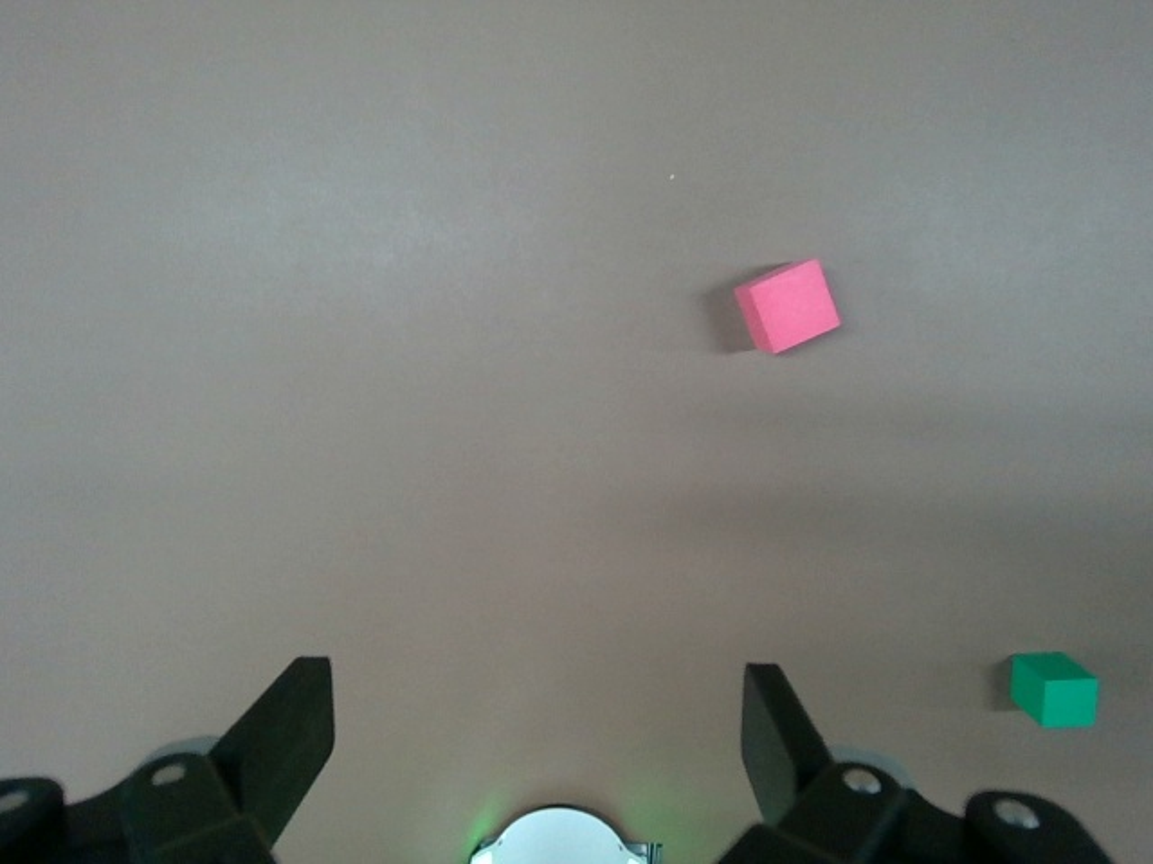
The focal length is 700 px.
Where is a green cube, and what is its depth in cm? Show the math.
Pixel: (1054, 692)
Edge pixels: (1054, 654), (1054, 726)
Span in the image = 726 - 654 = 72 px
True span ~ 6.8 cm
Depth = focal length * true span / span in the image = 700 * 6.8 / 72 = 66.1 cm
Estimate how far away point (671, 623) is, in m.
0.691
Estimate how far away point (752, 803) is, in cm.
73.0
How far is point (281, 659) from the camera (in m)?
0.701
